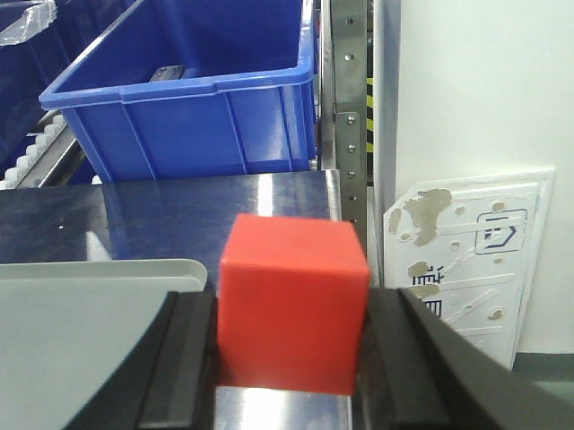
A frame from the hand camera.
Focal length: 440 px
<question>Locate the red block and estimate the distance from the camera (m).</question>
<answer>column 291, row 300, 0.098 meters</answer>
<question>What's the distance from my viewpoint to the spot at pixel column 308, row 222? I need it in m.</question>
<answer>Around 0.124 meters.</answer>
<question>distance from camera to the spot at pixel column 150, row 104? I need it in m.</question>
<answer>Around 0.560 meters.</answer>
